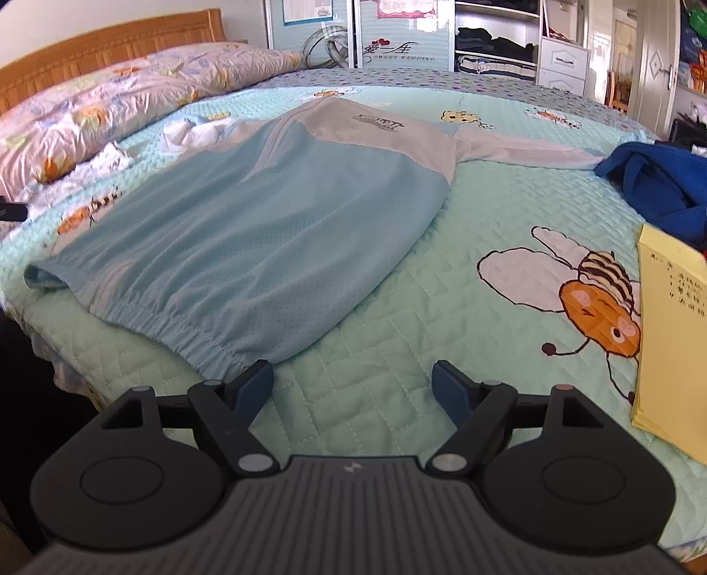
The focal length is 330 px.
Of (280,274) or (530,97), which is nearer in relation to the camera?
(280,274)

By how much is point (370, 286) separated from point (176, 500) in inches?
6.52

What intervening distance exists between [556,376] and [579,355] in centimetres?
2.3

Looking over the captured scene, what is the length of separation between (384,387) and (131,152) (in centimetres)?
76.1

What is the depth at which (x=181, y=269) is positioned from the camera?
204 millimetres

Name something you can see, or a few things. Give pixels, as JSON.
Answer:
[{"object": "dark blue garment", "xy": [659, 186]}]

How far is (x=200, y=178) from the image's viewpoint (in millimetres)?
324

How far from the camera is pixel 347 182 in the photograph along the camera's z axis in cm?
29.2

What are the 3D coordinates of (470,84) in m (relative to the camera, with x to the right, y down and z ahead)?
(0.419, -0.723, 0.970)

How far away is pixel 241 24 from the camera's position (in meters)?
1.786

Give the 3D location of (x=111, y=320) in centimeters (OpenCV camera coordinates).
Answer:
(-16.7, 2.3, 18.1)

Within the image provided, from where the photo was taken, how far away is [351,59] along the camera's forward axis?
7.028 feet

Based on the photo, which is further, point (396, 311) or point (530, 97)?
point (530, 97)

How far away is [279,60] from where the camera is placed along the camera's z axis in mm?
1336

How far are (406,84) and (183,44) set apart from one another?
4.404 feet

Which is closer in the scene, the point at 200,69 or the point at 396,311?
the point at 396,311

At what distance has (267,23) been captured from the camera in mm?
2023

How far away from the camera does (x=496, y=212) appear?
0.261 metres
